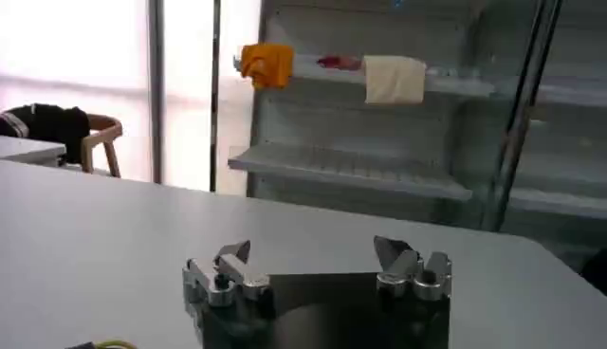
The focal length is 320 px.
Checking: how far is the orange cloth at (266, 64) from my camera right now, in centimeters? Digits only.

108.3

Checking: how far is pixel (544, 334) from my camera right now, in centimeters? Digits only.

33.5

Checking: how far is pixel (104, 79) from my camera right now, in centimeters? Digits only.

188.8

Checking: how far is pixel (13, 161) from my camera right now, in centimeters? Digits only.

77.2

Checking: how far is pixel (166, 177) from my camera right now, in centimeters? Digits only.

196.0

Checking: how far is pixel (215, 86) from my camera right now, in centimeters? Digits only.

106.0

